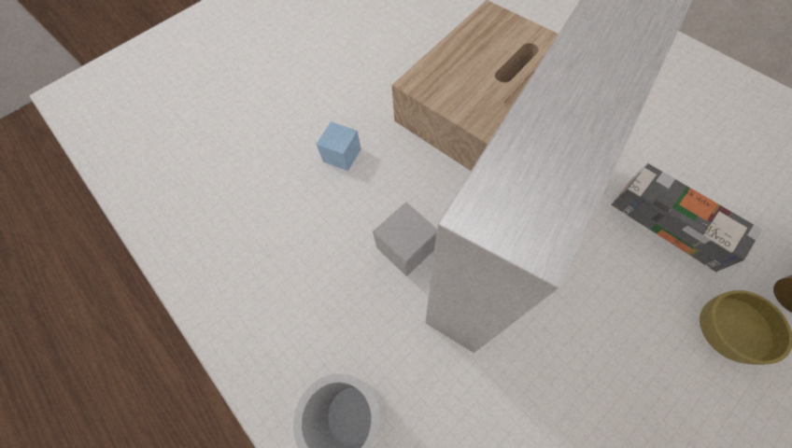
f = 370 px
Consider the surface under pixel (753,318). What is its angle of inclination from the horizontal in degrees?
0°
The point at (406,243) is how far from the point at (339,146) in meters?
0.114 m
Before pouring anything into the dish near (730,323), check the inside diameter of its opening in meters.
0.047 m
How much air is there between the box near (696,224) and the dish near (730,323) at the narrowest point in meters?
0.019 m
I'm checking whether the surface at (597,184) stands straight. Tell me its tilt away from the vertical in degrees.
90°
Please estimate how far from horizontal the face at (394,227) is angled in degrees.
0°
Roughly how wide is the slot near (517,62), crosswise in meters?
0.016 m
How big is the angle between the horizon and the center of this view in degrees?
65°
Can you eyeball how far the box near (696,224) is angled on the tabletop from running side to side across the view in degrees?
43°
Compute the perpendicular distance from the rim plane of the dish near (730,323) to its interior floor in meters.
0.012 m
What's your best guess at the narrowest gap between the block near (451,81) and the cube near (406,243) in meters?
0.077 m
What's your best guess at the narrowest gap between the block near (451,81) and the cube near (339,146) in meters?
0.046 m
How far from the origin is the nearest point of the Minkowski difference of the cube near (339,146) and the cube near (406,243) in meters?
0.076 m
